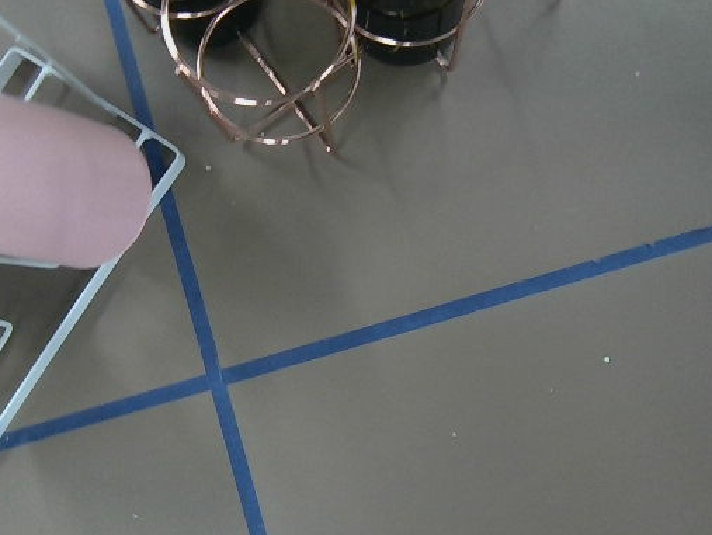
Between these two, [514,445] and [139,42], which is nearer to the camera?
[514,445]

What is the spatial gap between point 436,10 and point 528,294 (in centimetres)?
16.5

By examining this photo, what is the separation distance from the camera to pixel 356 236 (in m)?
0.389

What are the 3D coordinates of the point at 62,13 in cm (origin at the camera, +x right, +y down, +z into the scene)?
(-18.6, -16.1, 40.6)

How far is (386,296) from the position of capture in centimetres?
38.5

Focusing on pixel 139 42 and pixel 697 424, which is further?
pixel 139 42

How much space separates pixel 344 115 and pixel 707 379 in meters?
0.258

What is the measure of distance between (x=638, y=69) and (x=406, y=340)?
212 mm

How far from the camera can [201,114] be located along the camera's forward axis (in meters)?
0.398

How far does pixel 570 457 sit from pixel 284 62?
287 mm

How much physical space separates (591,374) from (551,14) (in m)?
0.215

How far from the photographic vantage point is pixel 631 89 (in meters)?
0.394

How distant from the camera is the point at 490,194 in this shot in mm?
390

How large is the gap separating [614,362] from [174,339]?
255 millimetres

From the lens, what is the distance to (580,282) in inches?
15.10

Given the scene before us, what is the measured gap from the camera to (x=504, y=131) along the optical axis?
0.393 meters

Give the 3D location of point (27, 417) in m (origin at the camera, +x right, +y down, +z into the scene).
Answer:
(-0.196, 0.090, 0.382)

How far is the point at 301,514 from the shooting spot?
1.225 ft

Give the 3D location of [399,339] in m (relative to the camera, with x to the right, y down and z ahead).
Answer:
(0.025, 0.042, 0.382)

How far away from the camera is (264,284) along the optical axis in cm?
38.7

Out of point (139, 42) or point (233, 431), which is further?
point (139, 42)
